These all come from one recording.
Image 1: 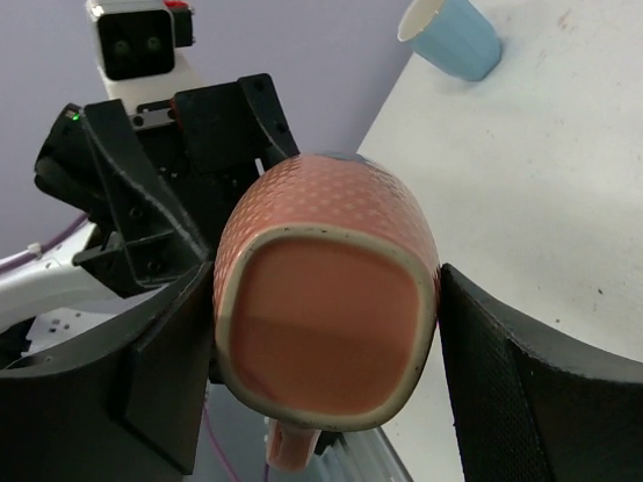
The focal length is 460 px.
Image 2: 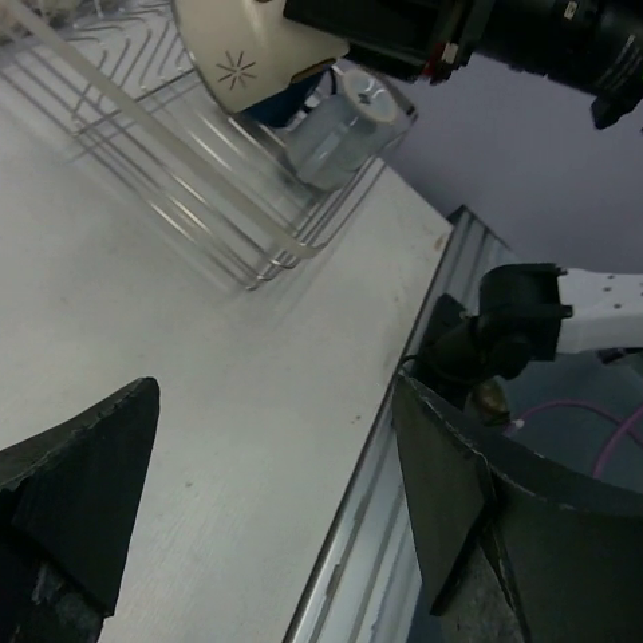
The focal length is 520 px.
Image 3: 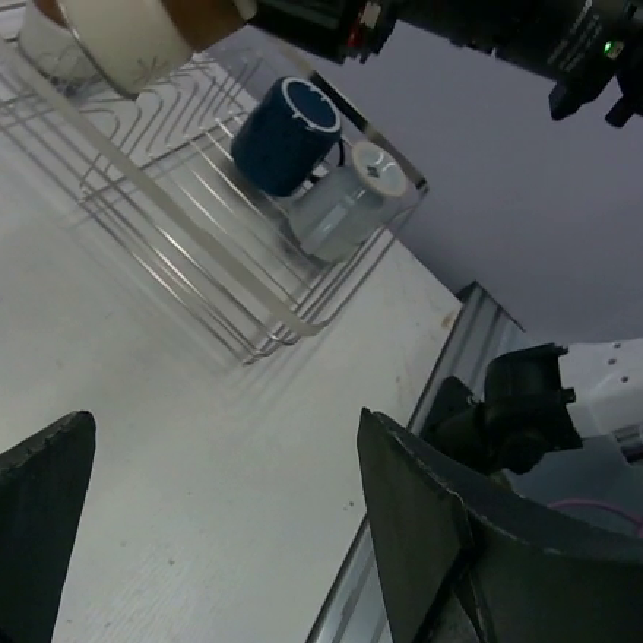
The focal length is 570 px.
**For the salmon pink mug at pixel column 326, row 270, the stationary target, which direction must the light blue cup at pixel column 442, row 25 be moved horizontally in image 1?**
Left.

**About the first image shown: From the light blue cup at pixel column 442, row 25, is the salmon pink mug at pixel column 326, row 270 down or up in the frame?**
Down.

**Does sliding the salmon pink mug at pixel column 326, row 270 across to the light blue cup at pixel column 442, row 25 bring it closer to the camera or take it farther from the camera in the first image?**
Farther.

